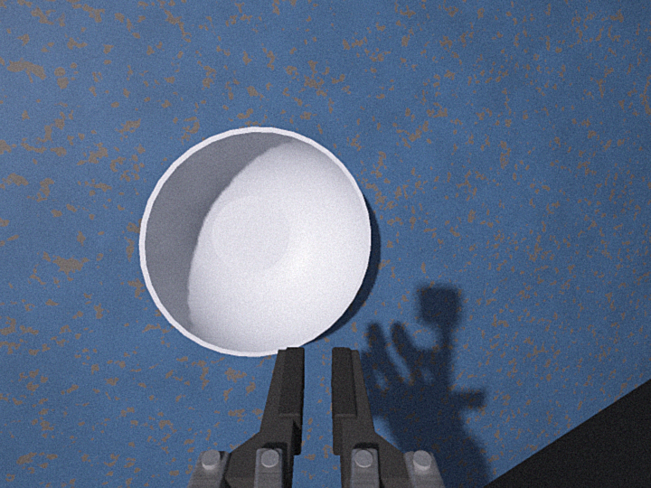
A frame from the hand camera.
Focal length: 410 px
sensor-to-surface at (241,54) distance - 12 inches
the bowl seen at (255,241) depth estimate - 13 inches
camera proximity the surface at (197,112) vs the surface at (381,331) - the surface at (197,112)
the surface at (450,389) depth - 17 inches
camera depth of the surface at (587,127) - 17 inches
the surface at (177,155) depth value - 12 inches
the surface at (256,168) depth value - 12 inches
